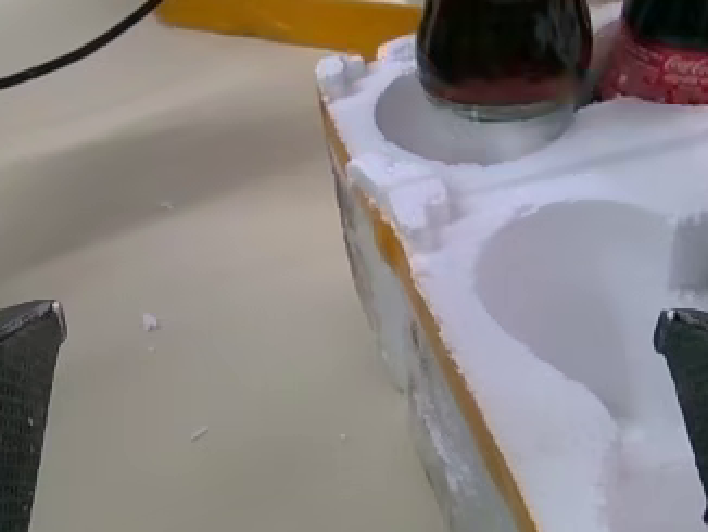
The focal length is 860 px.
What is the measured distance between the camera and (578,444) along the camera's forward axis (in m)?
0.203

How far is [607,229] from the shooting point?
10.61 inches

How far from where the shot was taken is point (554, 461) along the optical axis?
0.659ft

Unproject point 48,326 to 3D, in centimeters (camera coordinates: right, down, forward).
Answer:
(-3.5, 0.7, 9.4)

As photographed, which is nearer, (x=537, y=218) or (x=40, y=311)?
(x=40, y=311)

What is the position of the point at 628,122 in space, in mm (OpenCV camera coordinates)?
(87, -46, 291)

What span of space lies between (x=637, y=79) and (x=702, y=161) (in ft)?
0.138

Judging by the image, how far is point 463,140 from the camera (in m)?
0.288

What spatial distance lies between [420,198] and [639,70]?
0.098 meters

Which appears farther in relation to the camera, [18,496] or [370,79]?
[370,79]

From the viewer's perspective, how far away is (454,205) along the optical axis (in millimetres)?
268

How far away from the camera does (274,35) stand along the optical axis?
21.26 inches

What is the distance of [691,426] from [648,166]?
0.615 ft

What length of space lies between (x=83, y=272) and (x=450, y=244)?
212mm

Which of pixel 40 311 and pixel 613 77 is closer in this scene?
pixel 40 311

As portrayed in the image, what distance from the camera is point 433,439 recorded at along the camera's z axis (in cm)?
27.6

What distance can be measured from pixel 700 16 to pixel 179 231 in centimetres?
24.2

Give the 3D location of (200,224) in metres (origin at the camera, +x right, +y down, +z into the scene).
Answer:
(-0.076, -0.020, 0.419)

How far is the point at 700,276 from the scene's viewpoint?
0.867ft

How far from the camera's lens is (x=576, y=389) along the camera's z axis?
213mm
